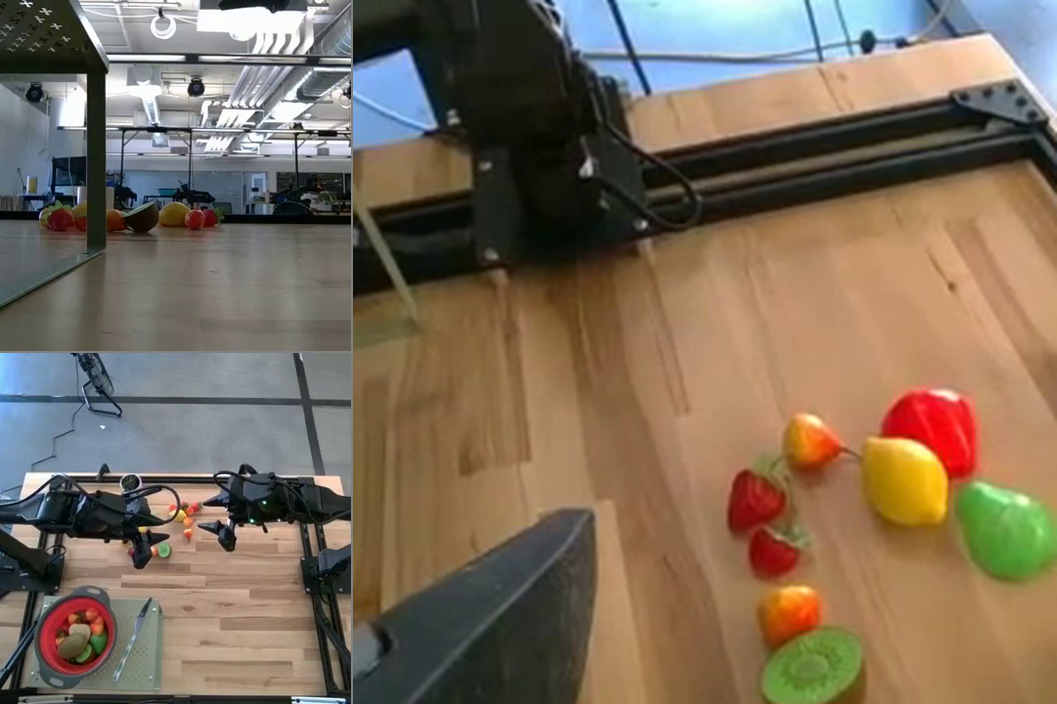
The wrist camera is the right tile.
1. Does the fruit @ (905, 479) stretch wider than 73 millimetres? Return a boolean.
False
